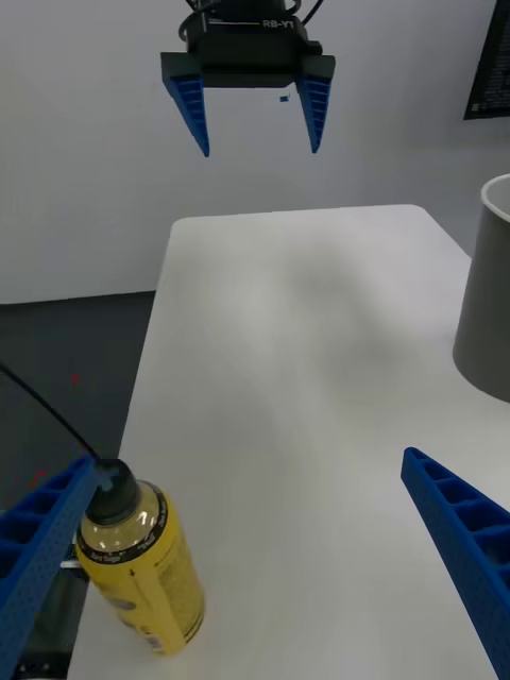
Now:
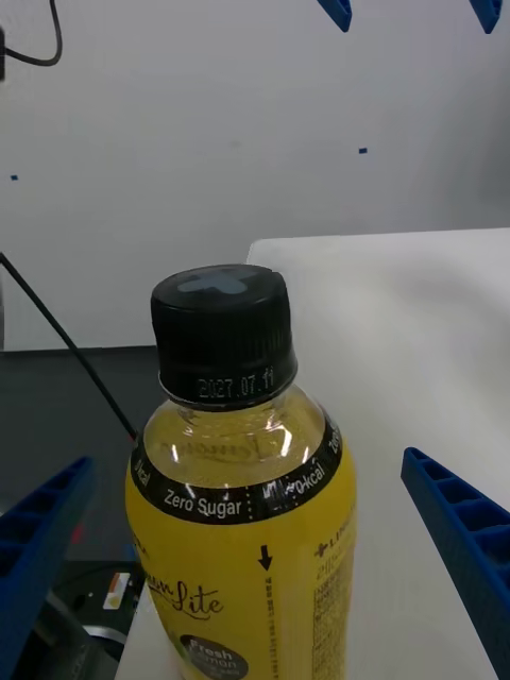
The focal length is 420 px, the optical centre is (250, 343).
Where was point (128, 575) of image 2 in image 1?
hidden
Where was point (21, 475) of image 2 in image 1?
out of view
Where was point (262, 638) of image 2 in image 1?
[138, 595]
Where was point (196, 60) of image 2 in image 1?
out of view
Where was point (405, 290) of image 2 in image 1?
[294, 284]
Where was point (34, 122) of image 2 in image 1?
out of view
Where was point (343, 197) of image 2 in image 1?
[263, 145]
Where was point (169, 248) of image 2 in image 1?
[92, 200]
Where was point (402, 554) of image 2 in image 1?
[252, 515]
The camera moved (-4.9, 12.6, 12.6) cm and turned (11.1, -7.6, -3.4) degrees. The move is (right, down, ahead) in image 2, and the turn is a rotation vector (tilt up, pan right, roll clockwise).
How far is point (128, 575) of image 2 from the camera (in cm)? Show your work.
Same point in image 1: hidden, so can't triangulate
Depth ≈ 81.8 cm
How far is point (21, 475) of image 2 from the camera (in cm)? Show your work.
Same point in image 1: out of view, so can't triangulate
Depth ≈ 135.0 cm
